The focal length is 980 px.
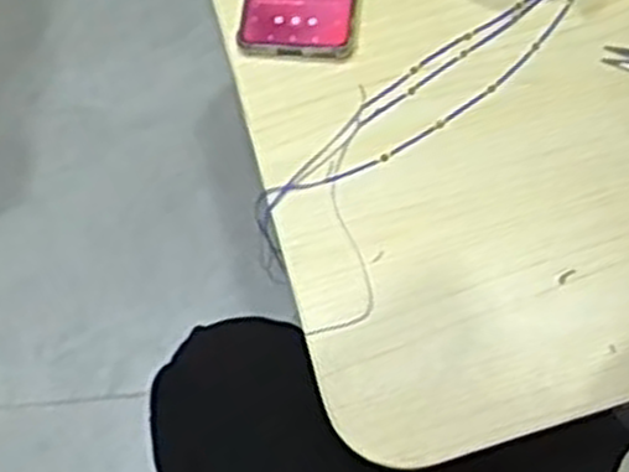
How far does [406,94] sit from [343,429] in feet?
0.72

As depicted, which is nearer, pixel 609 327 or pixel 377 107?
pixel 609 327

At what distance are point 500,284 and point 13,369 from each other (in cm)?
72.0

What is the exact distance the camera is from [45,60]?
4.254 ft

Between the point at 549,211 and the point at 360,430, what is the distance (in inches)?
6.83

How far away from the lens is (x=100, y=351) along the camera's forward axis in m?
1.13

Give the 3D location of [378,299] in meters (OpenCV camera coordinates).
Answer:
(0.038, 0.037, 0.578)

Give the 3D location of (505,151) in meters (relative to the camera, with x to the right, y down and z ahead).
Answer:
(0.122, -0.054, 0.611)

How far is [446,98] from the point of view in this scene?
0.63 m

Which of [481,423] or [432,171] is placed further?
[432,171]

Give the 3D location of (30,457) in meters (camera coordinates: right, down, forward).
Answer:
(-0.300, 0.237, 1.095)

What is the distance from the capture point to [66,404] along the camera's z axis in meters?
1.10

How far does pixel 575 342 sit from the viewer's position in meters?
0.56

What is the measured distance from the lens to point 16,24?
1323 mm

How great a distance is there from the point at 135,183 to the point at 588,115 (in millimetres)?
710

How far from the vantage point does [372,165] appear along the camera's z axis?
24.10 inches

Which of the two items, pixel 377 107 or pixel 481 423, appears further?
pixel 377 107

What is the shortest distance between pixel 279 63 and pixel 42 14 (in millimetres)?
782

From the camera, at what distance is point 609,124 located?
24.06 inches

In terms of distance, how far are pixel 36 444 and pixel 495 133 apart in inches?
27.38

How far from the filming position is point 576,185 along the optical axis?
59.2cm
